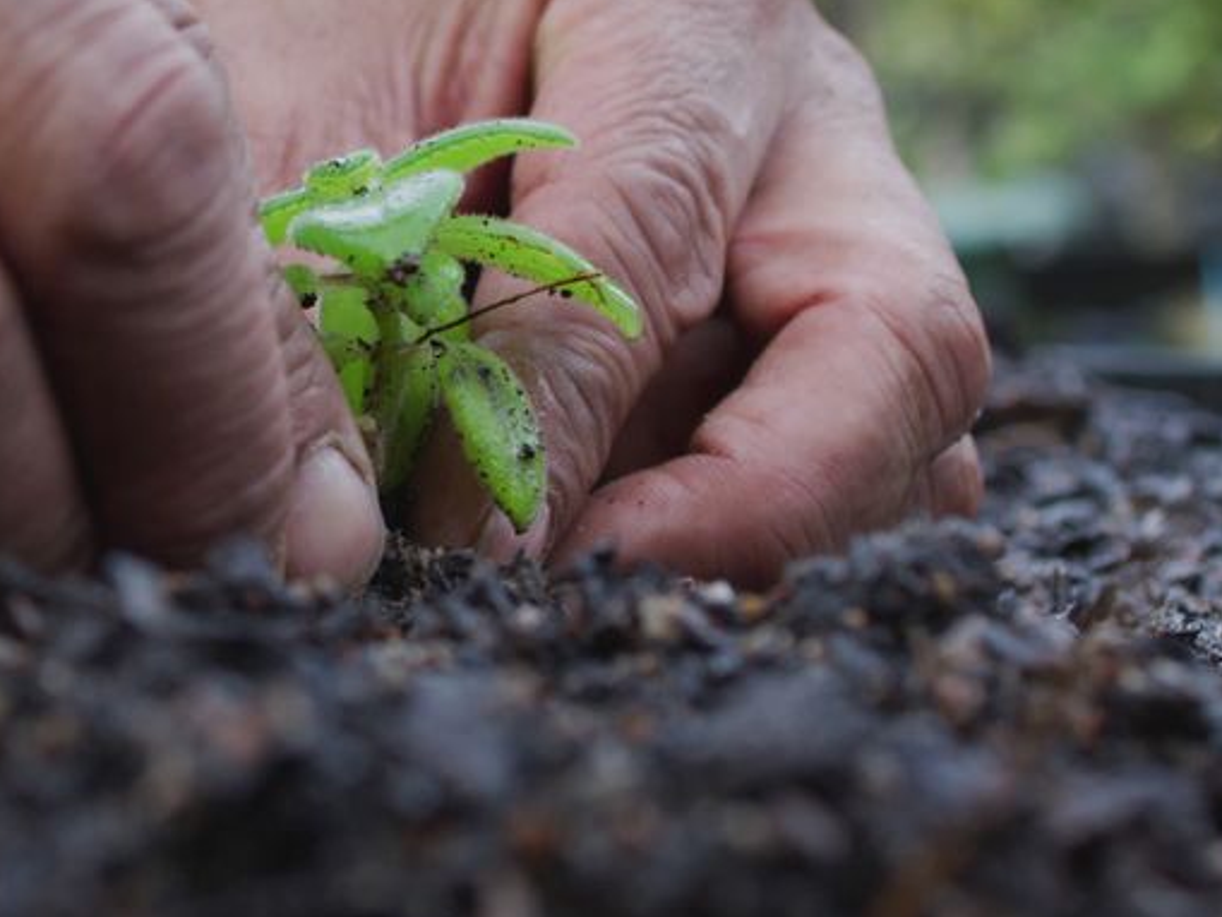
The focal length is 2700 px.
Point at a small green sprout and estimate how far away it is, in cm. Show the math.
Location: (426, 301)
Opposite edges: (375, 152), (519, 529)
Size in the image = sqrt((519 - 375)**2 + (529 - 152)**2) = 404 px
Physical size ~ 4.4 cm
Depth = focal length * physical size / size in the image = 2700 * 4.4 / 404 = 29.4 cm
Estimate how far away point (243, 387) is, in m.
0.252
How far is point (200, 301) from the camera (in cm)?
24.4
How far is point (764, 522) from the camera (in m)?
0.317
